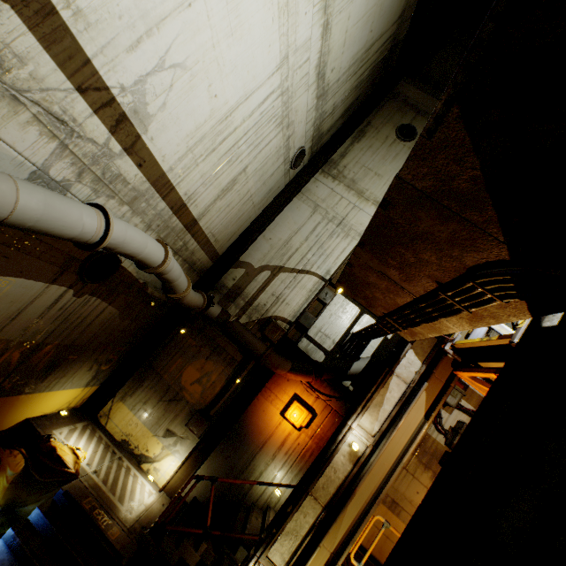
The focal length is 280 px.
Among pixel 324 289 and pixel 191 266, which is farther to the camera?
pixel 324 289

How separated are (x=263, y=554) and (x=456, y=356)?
5271 millimetres

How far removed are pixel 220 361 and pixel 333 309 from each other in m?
4.01

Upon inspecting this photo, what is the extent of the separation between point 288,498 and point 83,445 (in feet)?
17.9

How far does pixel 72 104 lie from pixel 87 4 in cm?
106

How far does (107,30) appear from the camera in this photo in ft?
11.1

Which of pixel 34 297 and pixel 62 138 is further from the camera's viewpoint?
pixel 34 297

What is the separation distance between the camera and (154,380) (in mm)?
8875

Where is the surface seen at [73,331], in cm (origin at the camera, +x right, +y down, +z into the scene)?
(-459, 106, 621)

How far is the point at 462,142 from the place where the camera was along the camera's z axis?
6.68 ft

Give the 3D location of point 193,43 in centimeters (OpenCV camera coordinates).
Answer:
(-137, -365, 432)

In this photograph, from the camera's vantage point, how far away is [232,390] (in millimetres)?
8727

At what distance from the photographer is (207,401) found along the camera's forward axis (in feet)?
28.4

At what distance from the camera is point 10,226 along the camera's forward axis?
281 centimetres

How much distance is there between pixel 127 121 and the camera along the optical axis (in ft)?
14.0

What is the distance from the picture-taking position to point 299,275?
9.67 m

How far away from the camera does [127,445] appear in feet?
27.6

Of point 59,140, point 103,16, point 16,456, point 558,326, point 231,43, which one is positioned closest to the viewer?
point 558,326

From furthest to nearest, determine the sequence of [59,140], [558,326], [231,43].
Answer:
[231,43] → [59,140] → [558,326]

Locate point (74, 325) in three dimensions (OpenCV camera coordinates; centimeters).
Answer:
(-450, 91, 611)

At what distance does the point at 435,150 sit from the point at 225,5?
14.4 ft

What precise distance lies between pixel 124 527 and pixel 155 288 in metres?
5.42
